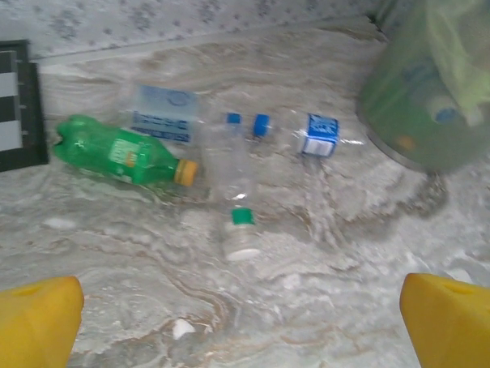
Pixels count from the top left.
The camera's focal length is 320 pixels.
In image coordinates, the gripper lies on the following side of the bin at [418, 92]: left.
Horizontal centring requires the loose bottles at [163, 117] to move toward the right.
